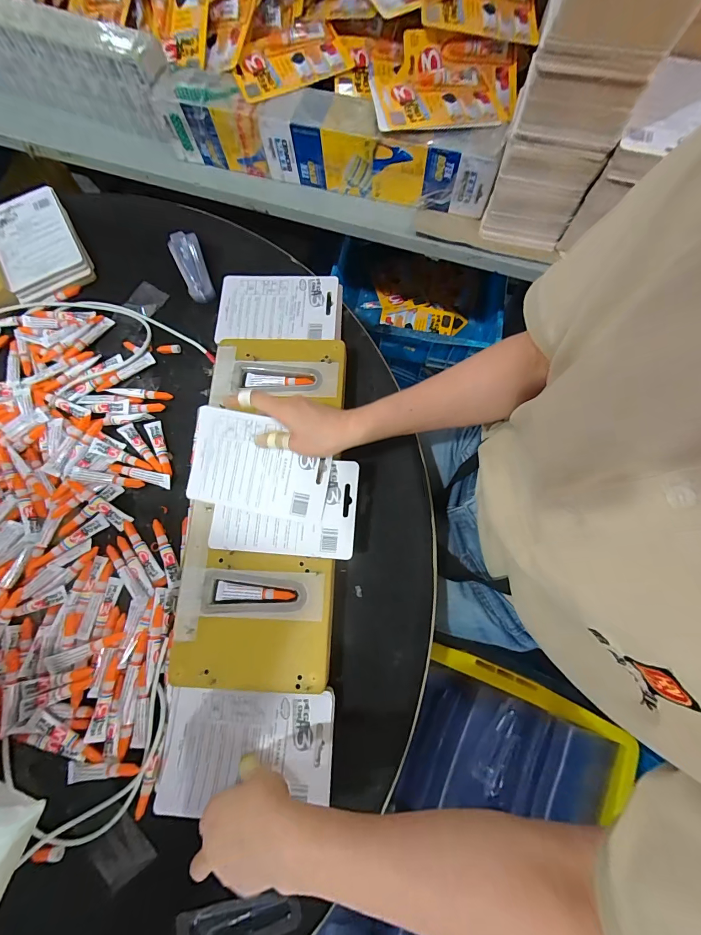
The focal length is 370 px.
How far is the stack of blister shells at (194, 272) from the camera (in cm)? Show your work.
Edge pixels: (176, 231), (208, 303)
Actual size: about 11.8 cm
Size in the image = sqrt((208 - 176)^2 + (303 - 231)^2) = 79 px
Distance from the camera = focal length * actual size / size in the image = 370 * 11.8 / 79 = 55.3 cm
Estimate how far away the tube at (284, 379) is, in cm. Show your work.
Edge pixels: (244, 379), (315, 379)
Actual size: about 9.2 cm
Size in the image = 315 - 244 = 71 px
Distance from the camera = focal length * actual size / size in the image = 370 * 9.2 / 71 = 47.9 cm
